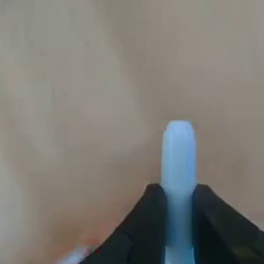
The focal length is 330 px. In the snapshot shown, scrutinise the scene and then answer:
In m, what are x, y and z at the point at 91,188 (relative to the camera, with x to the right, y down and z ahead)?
(-0.032, 0.045, 0.268)

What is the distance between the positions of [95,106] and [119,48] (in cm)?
4.6

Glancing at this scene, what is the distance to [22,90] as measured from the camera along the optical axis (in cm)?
27.1

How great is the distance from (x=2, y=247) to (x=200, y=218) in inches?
9.91

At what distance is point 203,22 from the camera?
241 mm

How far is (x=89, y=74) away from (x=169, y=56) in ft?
0.203

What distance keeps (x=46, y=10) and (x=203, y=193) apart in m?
0.215

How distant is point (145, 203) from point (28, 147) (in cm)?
20.4

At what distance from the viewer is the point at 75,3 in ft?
0.841

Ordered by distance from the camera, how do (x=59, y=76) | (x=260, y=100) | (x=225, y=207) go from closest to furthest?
(x=225, y=207), (x=260, y=100), (x=59, y=76)

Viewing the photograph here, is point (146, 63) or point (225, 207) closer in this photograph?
point (225, 207)

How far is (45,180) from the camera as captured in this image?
274 millimetres

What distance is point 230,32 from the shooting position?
23.8 cm

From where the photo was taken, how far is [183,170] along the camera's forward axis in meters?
0.090

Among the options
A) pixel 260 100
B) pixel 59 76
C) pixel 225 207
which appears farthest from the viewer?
pixel 59 76

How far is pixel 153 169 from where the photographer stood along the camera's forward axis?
0.257 meters

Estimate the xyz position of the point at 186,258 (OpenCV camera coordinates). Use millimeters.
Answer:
(15, 35, 90)

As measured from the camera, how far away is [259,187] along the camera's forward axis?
24.4cm

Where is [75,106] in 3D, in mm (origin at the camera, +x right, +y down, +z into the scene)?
(-43, -20, 264)

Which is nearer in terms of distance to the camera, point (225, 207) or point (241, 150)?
point (225, 207)

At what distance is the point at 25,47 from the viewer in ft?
0.876

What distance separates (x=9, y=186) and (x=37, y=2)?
14.7 cm
